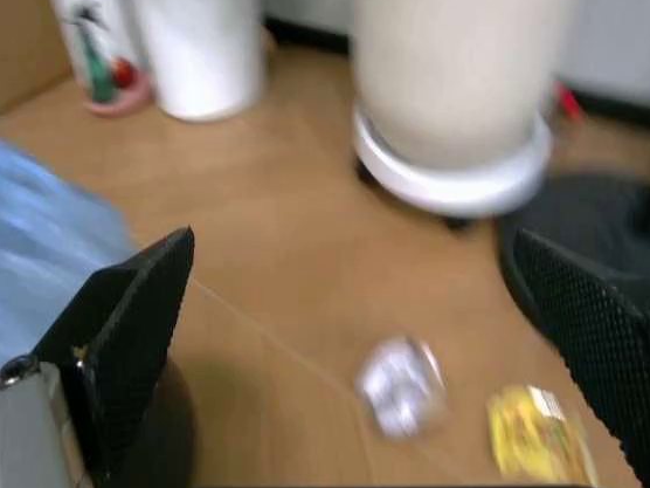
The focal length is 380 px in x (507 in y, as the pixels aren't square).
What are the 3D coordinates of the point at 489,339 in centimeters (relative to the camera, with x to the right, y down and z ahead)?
(27.1, 11.9, 63.6)

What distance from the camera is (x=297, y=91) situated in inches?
46.90

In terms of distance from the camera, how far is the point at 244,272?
75.7 centimetres

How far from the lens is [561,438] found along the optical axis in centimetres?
52.8

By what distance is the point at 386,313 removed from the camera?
0.679 m

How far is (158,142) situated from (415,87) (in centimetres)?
76.3

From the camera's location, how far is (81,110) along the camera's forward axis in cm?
122.1

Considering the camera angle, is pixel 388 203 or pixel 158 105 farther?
pixel 158 105

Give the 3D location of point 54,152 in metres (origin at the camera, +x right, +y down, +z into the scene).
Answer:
(-0.795, -0.200, 1.080)

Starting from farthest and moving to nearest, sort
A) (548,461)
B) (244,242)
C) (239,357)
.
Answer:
(244,242)
(239,357)
(548,461)

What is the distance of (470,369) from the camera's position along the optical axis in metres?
0.608

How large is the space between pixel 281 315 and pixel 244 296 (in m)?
0.081

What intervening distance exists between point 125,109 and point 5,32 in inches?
17.60

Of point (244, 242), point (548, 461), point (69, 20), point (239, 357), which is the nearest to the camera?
point (548, 461)

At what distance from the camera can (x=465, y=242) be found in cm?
76.7

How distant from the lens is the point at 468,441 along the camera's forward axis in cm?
54.5

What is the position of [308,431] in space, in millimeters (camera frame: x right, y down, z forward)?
(-25, 208, 566)

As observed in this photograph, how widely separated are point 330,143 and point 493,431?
65.0cm

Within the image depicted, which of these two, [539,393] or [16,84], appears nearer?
[539,393]

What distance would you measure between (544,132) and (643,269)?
0.257m

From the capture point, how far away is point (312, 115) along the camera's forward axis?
1.099 meters

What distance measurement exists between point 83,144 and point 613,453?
131.3 centimetres

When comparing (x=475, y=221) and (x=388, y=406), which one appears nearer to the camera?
(x=388, y=406)
